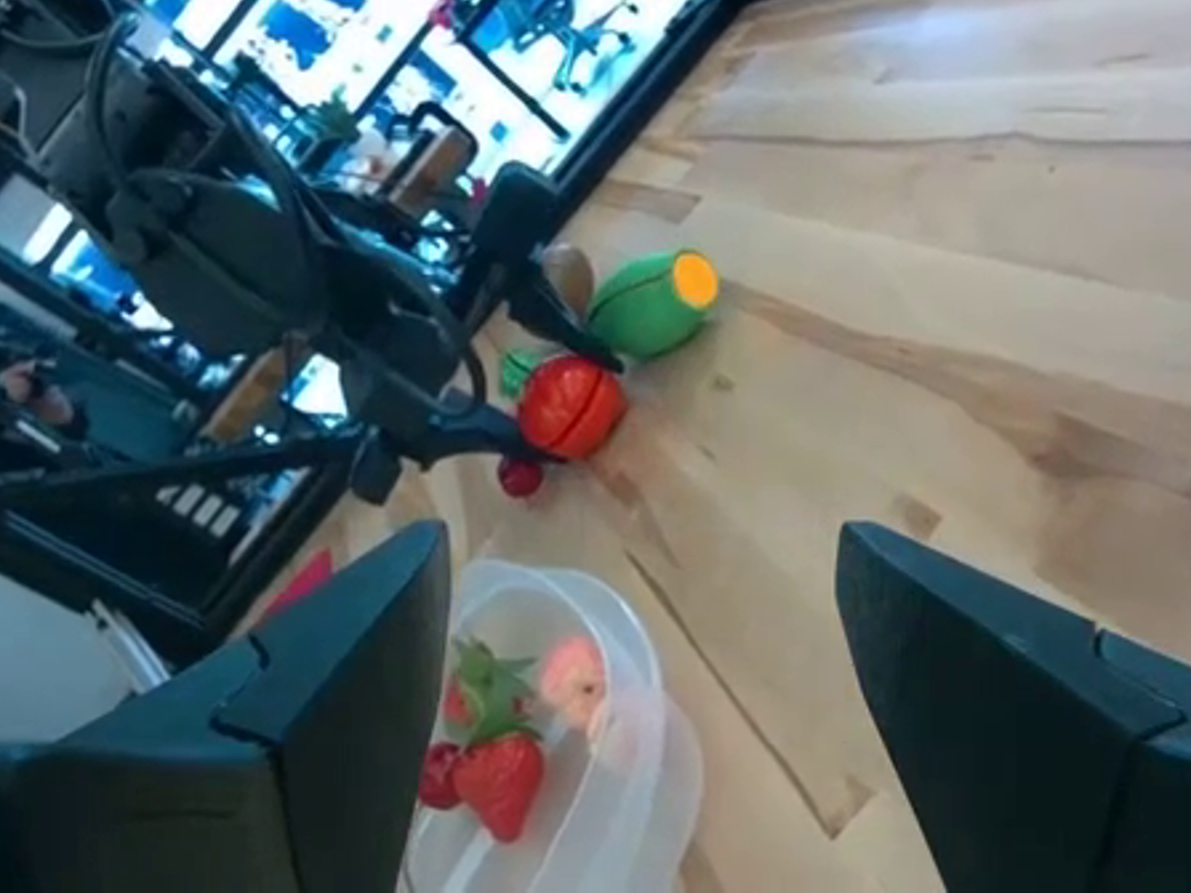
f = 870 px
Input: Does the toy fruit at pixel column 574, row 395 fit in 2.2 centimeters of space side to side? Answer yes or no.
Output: no
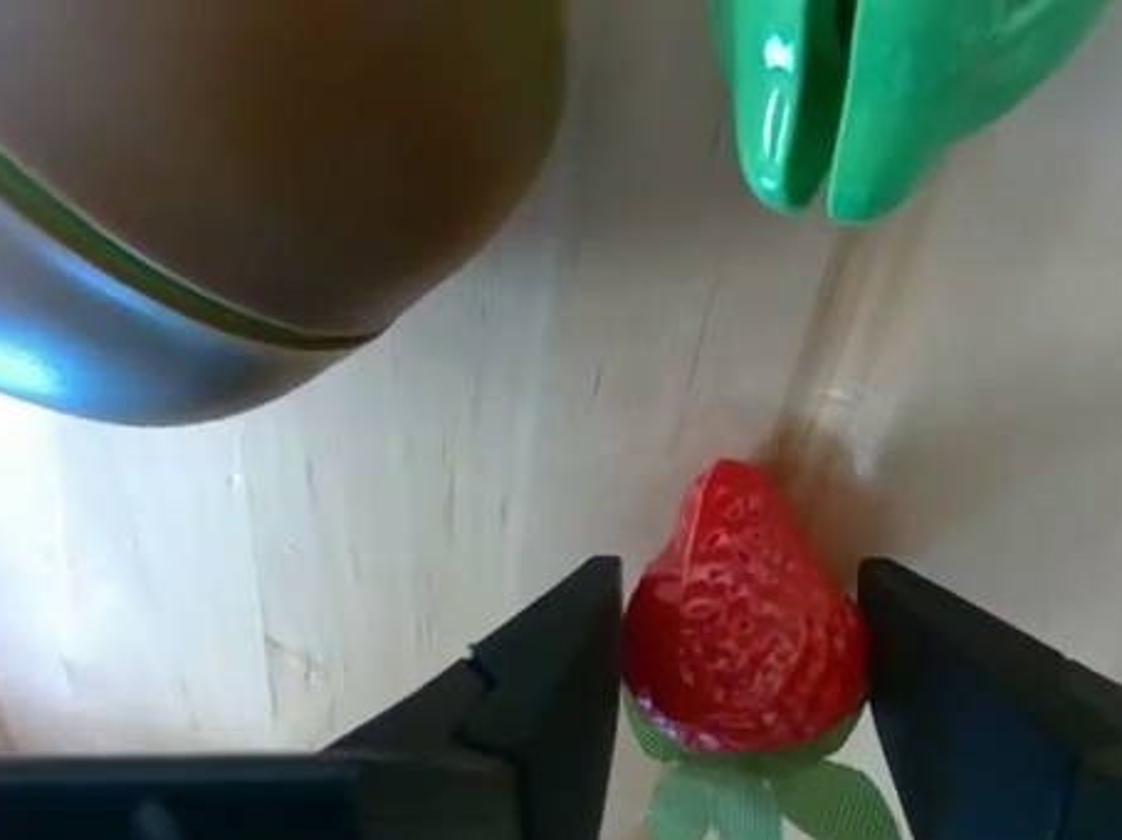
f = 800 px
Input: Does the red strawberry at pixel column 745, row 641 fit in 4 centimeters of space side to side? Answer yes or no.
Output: yes
